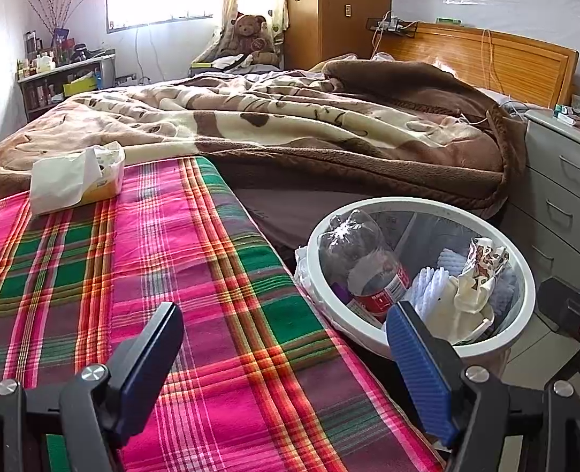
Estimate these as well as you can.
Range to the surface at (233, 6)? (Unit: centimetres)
That's 209.3 centimetres.
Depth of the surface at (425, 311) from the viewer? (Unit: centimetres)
It's about 28.2 centimetres away.
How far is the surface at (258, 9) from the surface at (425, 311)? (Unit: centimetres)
The distance is about 270.5 centimetres.
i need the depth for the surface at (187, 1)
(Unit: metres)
Close to 2.066 metres.
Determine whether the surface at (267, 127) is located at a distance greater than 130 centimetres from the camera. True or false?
false
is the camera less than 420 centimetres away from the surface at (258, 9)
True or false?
true
